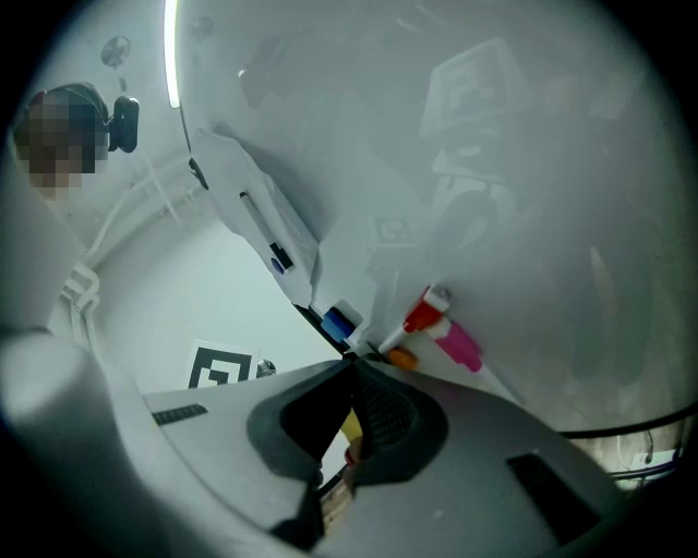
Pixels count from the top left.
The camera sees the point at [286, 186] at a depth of 109 mm.
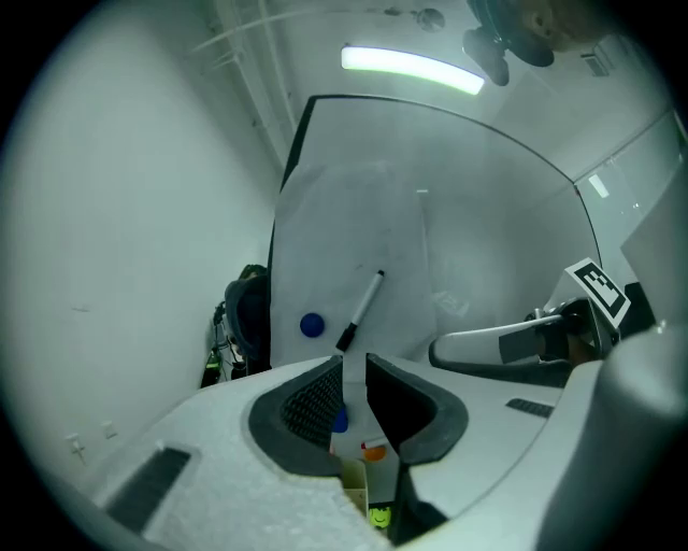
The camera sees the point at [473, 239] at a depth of 217 mm.
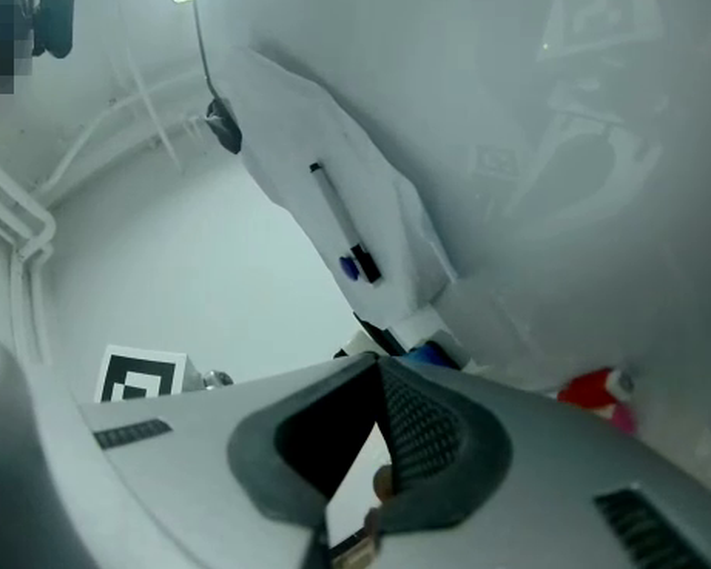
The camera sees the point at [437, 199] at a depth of 98 mm.
